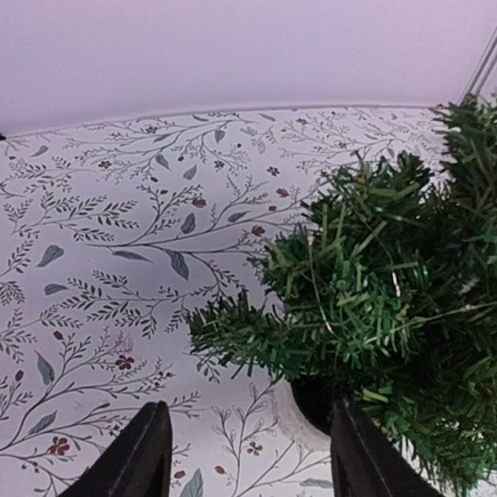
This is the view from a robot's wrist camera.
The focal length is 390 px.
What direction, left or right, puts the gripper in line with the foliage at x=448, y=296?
right
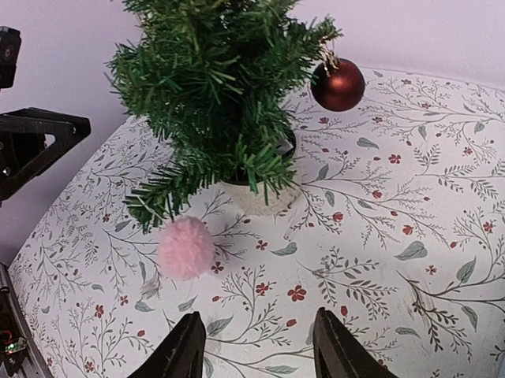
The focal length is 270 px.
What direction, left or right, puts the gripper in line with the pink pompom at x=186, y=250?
left
